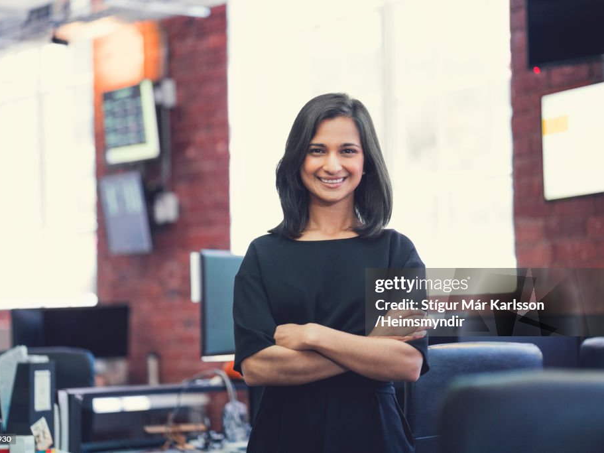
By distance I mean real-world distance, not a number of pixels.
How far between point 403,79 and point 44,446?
3.28 meters

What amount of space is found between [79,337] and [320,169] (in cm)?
422

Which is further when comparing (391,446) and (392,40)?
(392,40)

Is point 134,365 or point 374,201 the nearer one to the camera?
point 374,201

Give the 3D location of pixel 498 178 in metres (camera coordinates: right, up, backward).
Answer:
(1.00, 0.24, -4.50)

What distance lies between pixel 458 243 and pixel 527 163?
0.74 m

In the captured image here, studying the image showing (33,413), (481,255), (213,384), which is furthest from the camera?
(481,255)

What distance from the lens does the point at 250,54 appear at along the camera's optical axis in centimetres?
570

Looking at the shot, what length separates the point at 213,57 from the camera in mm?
5807

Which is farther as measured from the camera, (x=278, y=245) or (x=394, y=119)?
(x=394, y=119)

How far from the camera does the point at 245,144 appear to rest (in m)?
5.68

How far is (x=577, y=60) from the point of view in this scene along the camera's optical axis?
3584 mm

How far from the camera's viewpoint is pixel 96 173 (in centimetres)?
656

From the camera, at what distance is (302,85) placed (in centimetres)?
557

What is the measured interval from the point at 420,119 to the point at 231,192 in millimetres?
1377

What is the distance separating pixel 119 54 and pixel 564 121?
3.70 m

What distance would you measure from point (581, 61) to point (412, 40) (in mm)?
1536

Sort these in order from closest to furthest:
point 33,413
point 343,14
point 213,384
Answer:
1. point 33,413
2. point 213,384
3. point 343,14

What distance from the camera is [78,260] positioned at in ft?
23.0

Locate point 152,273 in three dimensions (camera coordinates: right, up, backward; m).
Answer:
(-1.04, -0.33, -6.15)

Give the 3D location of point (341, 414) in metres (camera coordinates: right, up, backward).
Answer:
(0.07, -0.32, -1.53)

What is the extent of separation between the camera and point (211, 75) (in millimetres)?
5814

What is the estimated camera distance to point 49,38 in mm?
6127
